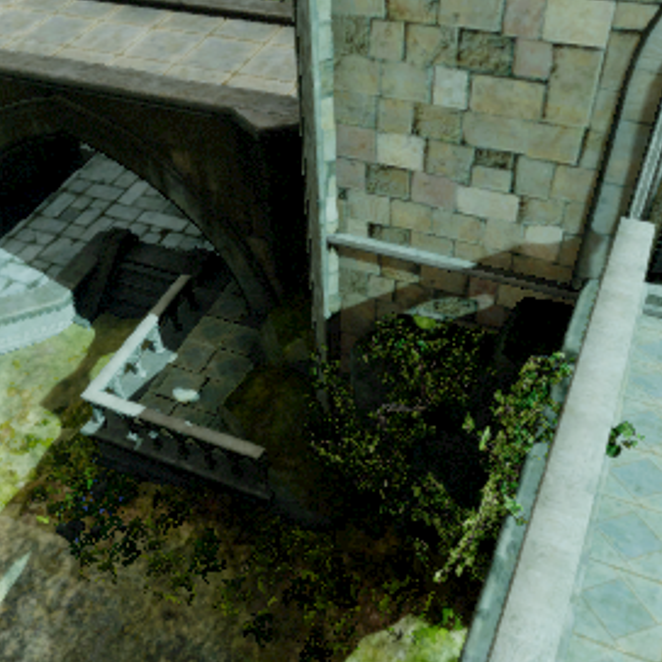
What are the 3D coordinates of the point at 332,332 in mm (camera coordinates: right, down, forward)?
(-12, 38, 12265)

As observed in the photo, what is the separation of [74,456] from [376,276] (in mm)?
7933

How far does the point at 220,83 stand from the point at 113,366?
553 centimetres

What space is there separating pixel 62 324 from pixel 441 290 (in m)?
10.5

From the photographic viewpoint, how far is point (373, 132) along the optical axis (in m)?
9.66

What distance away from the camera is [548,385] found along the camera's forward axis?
7888mm

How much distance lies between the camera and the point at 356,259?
36.6ft

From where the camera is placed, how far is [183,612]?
13063 millimetres

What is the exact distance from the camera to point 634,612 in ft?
21.4

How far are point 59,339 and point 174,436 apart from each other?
18.2 feet

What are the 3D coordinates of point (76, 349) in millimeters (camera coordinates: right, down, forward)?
(-5880, 441, 17557)

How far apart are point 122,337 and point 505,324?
32.5 feet

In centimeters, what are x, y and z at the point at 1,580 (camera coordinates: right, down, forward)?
(-608, 460, 1380)

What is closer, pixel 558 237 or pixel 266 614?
pixel 558 237

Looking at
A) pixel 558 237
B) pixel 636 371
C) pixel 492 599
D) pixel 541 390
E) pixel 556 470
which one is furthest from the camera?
pixel 558 237

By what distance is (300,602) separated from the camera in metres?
12.8

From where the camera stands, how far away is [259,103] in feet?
43.4

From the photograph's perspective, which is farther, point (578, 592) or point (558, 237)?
point (558, 237)

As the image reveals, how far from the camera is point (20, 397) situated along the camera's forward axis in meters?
16.6

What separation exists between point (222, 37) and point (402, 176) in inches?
298

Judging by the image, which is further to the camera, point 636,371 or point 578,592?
point 636,371

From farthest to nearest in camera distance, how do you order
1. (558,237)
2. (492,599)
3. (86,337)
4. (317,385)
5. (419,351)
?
1. (86,337)
2. (317,385)
3. (419,351)
4. (558,237)
5. (492,599)

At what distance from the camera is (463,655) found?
6011 millimetres
